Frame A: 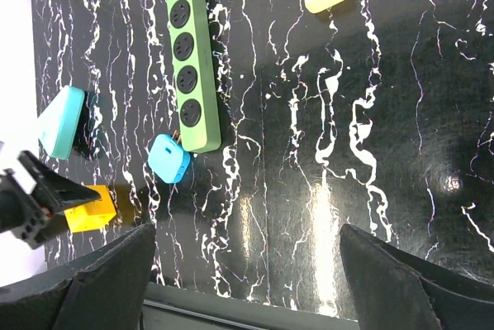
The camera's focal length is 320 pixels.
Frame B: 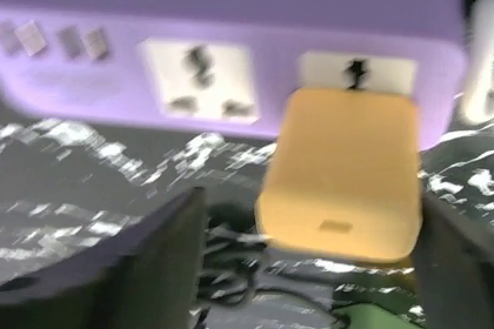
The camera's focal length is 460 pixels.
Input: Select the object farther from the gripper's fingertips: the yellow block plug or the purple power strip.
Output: The purple power strip
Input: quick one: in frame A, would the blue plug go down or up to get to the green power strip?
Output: Up
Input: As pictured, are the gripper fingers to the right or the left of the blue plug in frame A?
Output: Right
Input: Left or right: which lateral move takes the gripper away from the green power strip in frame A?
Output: Right
